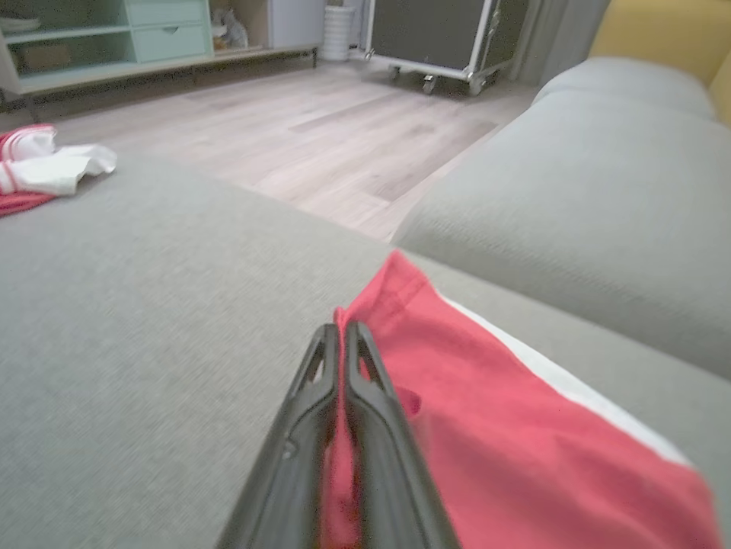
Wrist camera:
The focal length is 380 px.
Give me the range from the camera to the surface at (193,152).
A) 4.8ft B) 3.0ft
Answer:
A
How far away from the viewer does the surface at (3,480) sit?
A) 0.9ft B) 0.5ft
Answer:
B
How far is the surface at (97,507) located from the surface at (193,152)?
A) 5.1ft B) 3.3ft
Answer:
A
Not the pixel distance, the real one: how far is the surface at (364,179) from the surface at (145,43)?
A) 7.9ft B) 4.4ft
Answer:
B
